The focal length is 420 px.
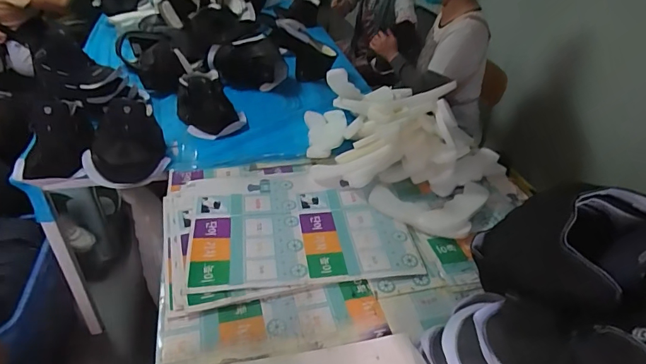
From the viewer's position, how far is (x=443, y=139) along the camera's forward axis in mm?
1285

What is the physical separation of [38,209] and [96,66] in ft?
1.731

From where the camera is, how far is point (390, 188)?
1.238 metres

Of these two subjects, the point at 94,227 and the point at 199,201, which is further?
the point at 94,227

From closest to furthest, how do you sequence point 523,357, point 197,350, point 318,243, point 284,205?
point 523,357 → point 197,350 → point 318,243 → point 284,205

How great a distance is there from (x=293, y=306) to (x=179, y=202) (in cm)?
46.1

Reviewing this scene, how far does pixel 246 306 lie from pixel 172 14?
1.660 meters

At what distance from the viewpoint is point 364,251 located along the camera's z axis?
1017 mm

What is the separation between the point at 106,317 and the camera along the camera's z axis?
1.826 metres

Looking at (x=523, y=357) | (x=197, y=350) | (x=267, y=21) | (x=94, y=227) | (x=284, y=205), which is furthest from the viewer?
(x=267, y=21)

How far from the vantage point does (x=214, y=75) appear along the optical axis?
1500 mm

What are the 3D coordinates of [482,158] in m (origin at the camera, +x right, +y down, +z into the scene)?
(0.516, -0.075, 1.363)

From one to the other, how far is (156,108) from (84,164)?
473mm

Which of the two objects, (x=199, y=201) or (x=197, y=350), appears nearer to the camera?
(x=197, y=350)

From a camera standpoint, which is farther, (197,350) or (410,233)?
(410,233)

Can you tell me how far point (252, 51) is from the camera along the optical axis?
64.88 inches

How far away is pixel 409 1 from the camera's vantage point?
2.547 metres

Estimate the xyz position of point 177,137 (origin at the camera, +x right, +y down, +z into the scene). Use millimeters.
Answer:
(-503, -154, 1454)

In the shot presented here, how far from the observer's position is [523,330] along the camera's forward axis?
615mm

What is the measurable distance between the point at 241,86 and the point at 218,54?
0.155 m

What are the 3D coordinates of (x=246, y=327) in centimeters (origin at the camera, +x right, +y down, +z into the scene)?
(-15.2, 28.7, 83.4)

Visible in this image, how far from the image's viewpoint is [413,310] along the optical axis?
2.926 feet

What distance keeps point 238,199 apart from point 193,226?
14.4 cm
